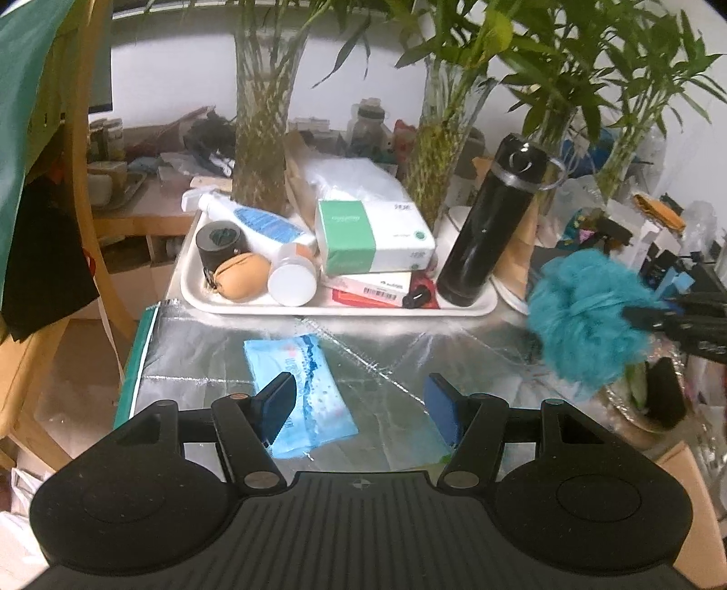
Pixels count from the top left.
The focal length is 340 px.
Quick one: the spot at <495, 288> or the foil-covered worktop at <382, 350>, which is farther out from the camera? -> the spot at <495, 288>
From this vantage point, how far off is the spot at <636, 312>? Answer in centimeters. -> 20.2 centimeters
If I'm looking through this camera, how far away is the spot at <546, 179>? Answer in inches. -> 12.9 inches
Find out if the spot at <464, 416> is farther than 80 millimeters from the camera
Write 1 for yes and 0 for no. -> 1
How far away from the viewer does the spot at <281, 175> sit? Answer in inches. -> 17.6 inches
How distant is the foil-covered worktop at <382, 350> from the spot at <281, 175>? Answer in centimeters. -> 27.9 centimeters
